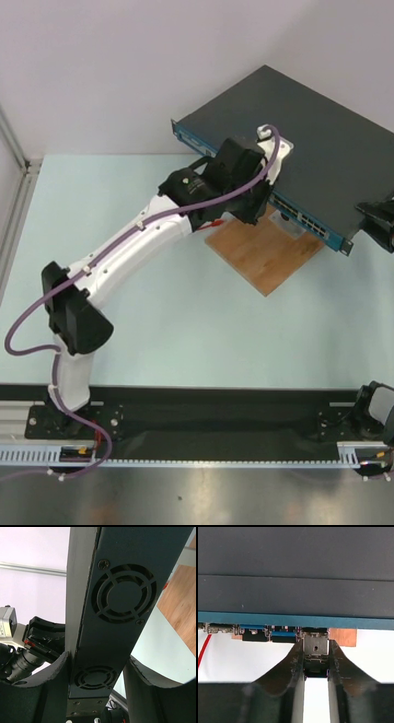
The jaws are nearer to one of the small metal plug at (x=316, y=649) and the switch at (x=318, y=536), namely the small metal plug.
